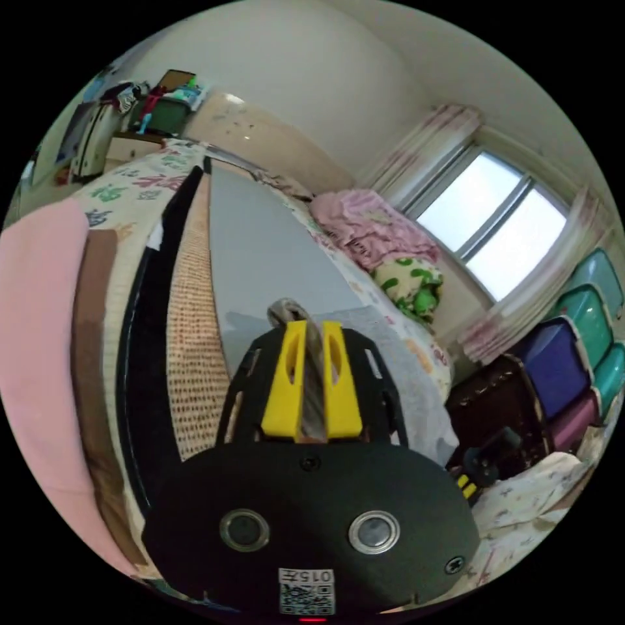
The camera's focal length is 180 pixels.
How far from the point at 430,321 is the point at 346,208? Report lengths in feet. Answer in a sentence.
Measured point to point, the point at 346,208 and the point at 430,321 are 5.1 feet apart.
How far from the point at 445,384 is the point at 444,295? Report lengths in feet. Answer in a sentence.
Measured point to point, the point at 444,295 and the point at 445,384 are 4.4 feet apart.
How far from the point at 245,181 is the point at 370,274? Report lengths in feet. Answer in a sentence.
Measured point to point, the point at 370,274 and the point at 245,181 are 4.5 feet apart.
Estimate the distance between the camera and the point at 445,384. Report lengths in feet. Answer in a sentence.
Measured from the camera, the point at 445,384 is 3.4 feet away.
